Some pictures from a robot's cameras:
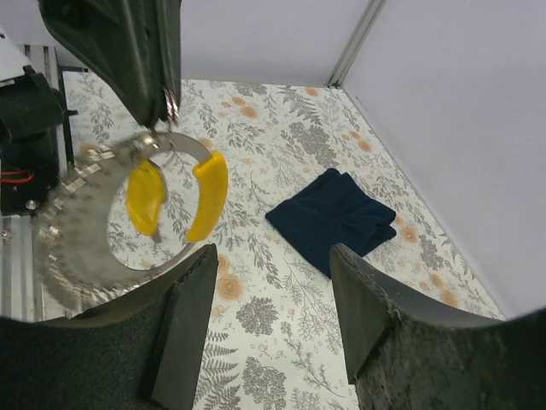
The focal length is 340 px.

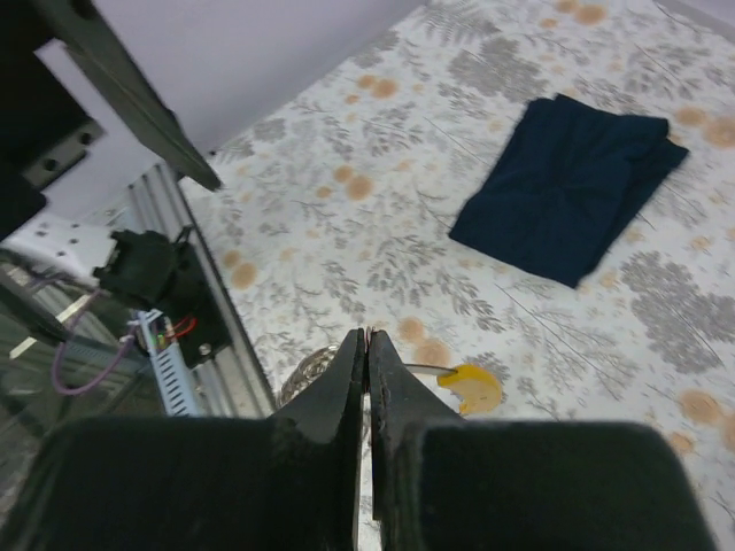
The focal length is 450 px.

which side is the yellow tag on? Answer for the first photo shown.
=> left
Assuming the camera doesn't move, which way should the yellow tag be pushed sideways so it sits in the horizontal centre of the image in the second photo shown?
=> left
